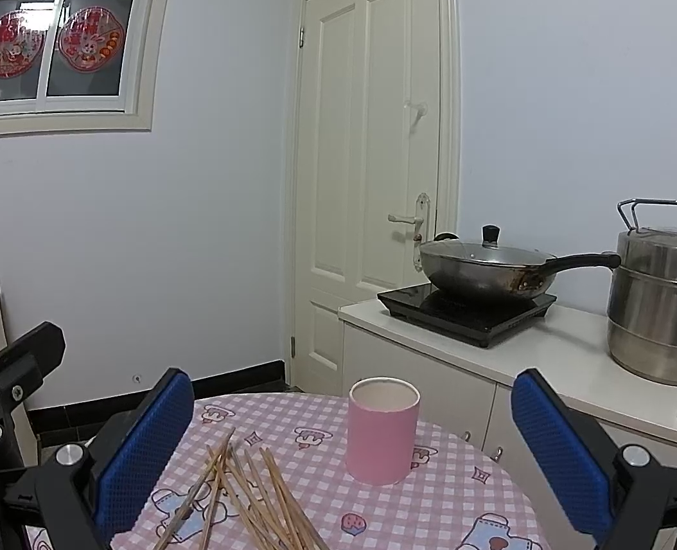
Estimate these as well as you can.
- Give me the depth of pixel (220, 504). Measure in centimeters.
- around 37.3 cm
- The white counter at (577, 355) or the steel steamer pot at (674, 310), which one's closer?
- the steel steamer pot
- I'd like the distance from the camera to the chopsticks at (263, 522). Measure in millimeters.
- around 348 mm
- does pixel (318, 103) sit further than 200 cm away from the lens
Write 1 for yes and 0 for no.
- 0
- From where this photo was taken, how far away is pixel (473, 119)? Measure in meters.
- around 1.078 m
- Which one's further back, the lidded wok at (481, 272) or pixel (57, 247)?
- pixel (57, 247)
